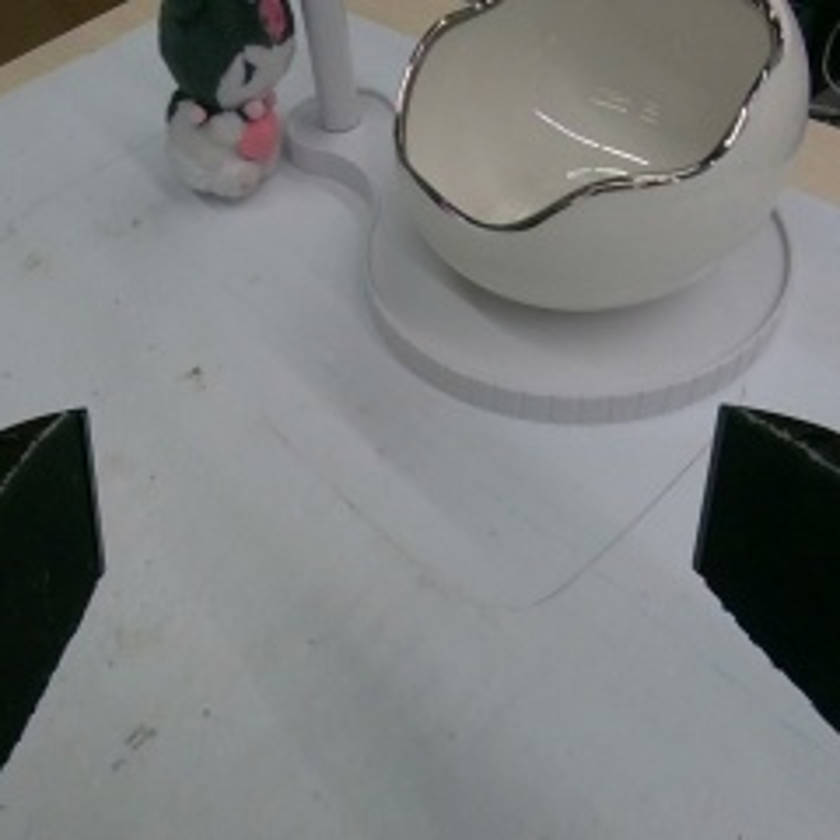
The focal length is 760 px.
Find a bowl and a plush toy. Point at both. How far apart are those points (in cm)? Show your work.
Bowl: pixel (603, 117), depth ≈ 30.0 cm
Plush toy: pixel (229, 43), depth ≈ 32.1 cm
Offset in the image plane ≈ 15.6 cm
Depth offset = 32.1 − 30.0 = 2.1 cm
Straight-line distance = √(offset in the image plane² + depth offset²) = √(15.6² + 2.1²) = 15.7 cm
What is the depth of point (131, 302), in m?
0.35
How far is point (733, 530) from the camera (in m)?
0.09
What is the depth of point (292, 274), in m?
0.34
